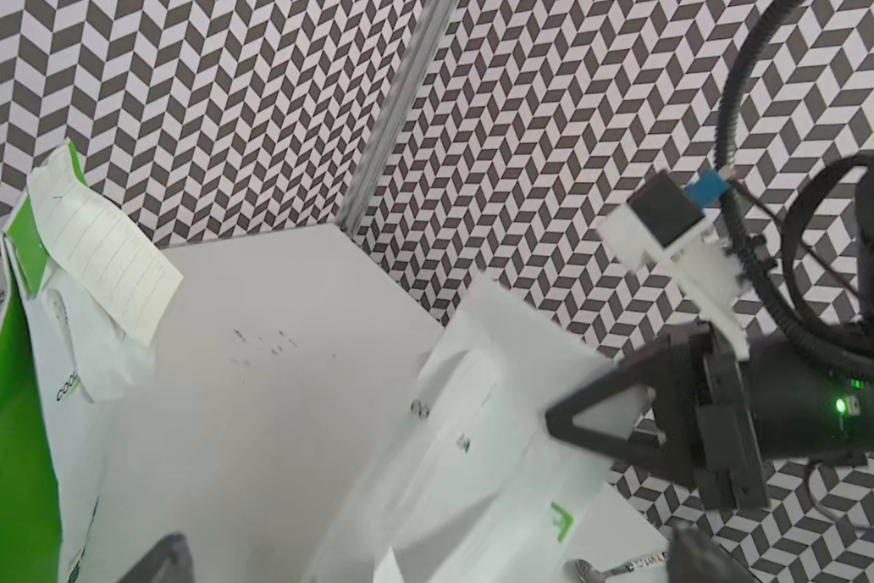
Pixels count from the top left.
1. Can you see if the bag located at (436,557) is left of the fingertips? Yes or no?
No.
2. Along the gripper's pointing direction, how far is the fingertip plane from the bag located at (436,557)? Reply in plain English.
In the pointing direction, the distance still to close between the jaws and the bag located at (436,557) is 13.9 cm.
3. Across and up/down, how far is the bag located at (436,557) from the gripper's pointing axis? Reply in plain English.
Aligning the claw with the bag located at (436,557) in the gripper's frame takes 1.6 cm right and 20.2 cm down.
